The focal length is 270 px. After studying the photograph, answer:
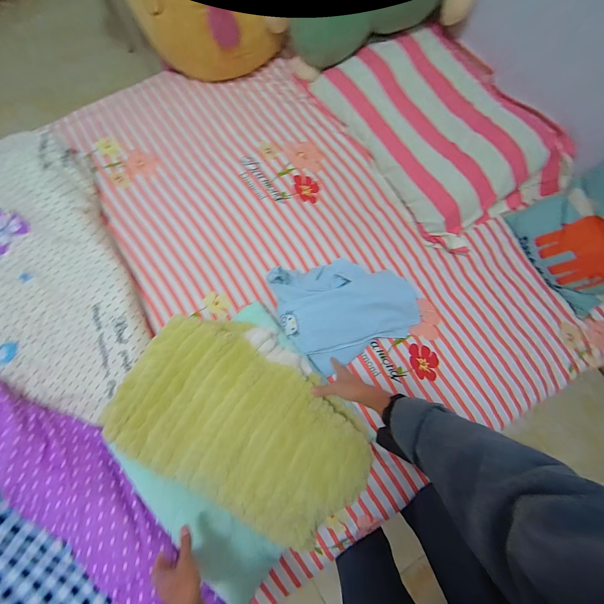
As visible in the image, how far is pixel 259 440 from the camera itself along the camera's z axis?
0.506m

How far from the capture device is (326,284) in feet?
2.365

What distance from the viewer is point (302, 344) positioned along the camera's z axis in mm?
689

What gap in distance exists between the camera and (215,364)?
55.0 centimetres

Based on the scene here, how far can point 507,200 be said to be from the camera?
79.1cm

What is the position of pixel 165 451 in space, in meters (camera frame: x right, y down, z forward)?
(-0.267, 0.293, 0.530)

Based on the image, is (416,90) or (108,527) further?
(416,90)

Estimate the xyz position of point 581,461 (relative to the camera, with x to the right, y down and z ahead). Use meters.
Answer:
(1.052, 0.600, 1.015)

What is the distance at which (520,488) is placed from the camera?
0.250m

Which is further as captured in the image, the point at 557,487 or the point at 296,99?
the point at 296,99

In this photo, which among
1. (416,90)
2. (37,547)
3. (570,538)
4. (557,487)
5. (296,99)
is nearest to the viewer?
(570,538)

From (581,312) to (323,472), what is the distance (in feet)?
2.682

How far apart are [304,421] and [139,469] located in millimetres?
348

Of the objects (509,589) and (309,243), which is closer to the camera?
(509,589)

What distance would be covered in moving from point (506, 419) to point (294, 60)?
1.277 metres

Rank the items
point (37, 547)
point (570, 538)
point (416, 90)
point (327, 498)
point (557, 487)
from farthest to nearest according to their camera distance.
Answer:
point (416, 90) > point (37, 547) > point (327, 498) > point (557, 487) > point (570, 538)

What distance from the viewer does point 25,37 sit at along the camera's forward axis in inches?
55.43

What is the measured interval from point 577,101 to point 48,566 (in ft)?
6.489

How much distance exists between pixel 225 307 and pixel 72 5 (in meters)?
1.855

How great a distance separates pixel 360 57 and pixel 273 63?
0.983 feet

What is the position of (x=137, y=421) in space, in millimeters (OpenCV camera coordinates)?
(-328, 237, 537)

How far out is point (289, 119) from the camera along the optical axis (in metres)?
0.868

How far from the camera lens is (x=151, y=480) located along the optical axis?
1.773ft
